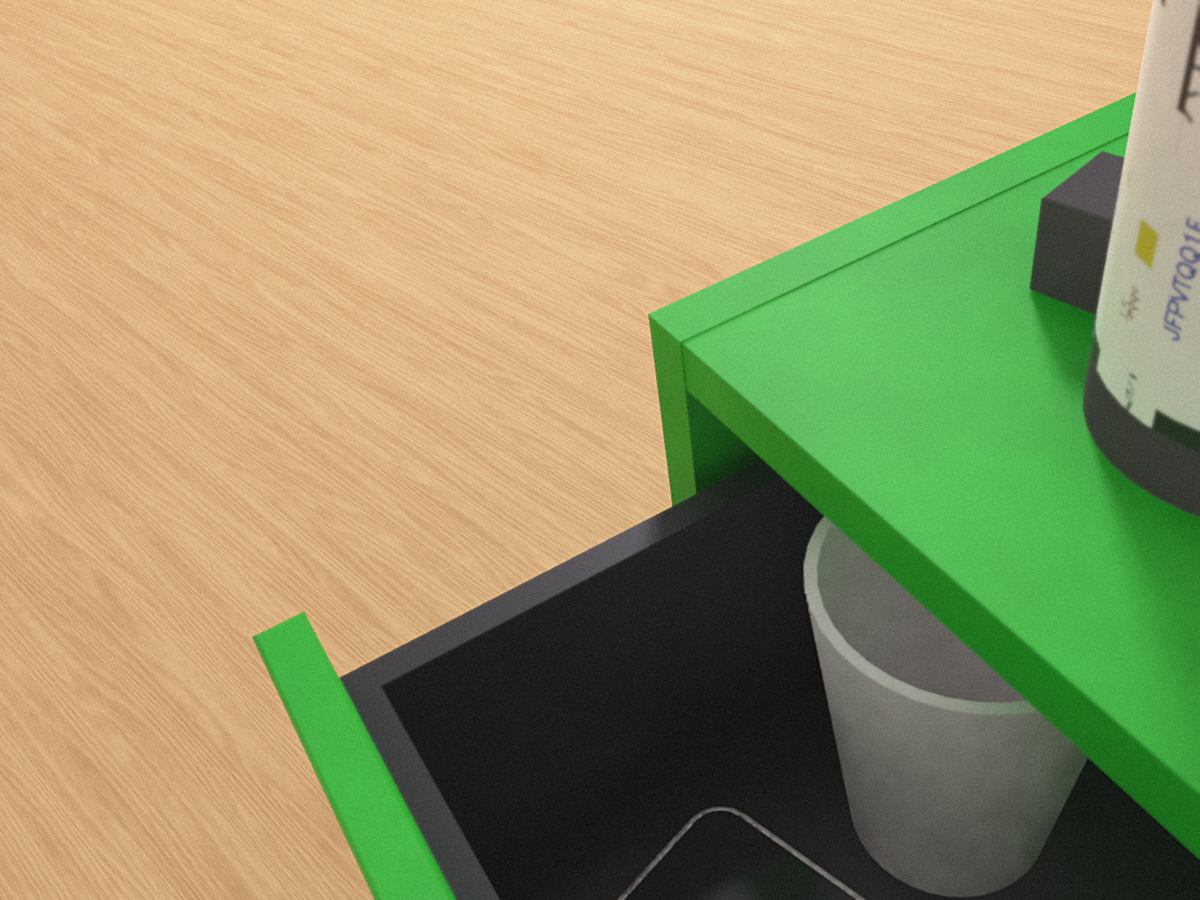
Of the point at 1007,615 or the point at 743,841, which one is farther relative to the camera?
the point at 743,841

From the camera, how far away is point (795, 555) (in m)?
0.325

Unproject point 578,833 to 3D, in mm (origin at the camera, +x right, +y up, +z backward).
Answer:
(-6, -110, -346)

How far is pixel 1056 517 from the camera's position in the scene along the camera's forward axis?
0.229 metres

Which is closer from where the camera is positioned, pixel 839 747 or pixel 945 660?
pixel 839 747

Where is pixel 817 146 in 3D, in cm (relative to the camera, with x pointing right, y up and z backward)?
(16.7, 23.3, -92.7)

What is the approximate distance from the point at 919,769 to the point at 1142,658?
0.259ft

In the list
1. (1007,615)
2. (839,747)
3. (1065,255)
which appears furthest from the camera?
(839,747)

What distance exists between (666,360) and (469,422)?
450mm

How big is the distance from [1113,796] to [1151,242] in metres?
0.189

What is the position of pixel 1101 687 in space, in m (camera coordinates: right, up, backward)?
(0.083, -0.039, -0.201)

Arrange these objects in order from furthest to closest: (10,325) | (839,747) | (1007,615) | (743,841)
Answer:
(10,325), (743,841), (839,747), (1007,615)

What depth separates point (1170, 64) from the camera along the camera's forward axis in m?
0.188

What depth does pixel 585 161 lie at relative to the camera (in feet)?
3.137

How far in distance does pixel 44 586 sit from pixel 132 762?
150 millimetres

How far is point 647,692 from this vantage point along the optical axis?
1.067 feet

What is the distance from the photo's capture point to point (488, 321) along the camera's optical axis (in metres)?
0.811

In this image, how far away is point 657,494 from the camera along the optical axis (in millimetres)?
668

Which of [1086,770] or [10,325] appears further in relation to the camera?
[10,325]

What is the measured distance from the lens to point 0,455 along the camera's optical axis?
0.772 metres

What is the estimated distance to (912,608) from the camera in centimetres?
32.3

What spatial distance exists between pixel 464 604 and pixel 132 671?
17.4 centimetres

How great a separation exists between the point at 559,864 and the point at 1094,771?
0.501 ft
